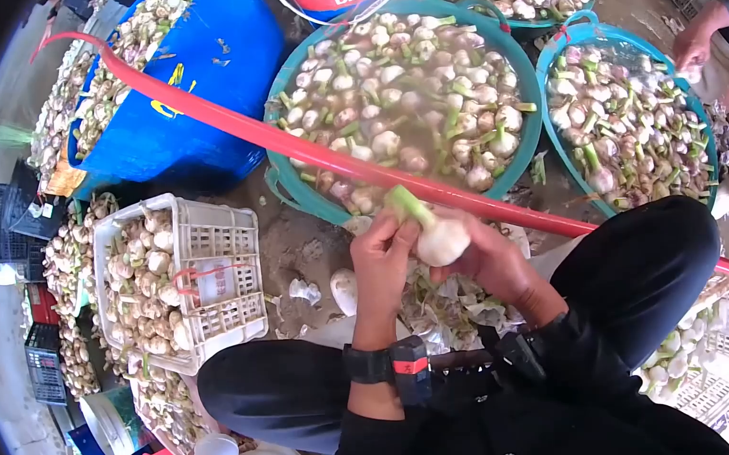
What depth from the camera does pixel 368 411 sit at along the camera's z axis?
0.27 meters

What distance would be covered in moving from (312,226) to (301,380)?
417 mm

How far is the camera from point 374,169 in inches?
14.65

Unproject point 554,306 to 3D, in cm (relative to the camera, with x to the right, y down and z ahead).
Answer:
(19.3, 8.0, 24.7)

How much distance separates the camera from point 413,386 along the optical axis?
0.828 ft

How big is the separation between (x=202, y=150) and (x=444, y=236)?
0.57 m

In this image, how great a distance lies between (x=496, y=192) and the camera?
1.491 ft

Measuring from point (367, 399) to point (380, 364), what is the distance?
4.4cm

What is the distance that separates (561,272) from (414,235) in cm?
19.9

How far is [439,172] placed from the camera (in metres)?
0.50

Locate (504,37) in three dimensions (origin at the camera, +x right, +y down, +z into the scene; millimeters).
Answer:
(268, -402, 462)

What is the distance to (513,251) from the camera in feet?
0.84

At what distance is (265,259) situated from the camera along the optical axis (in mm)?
731

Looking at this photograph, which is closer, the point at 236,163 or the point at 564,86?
the point at 564,86

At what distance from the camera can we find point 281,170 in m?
0.56

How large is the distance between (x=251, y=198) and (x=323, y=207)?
0.34 m

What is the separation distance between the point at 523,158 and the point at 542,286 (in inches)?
10.87

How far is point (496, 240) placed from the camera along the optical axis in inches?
10.22

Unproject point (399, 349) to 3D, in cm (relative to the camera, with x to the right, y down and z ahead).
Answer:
(3.0, 11.2, 25.4)
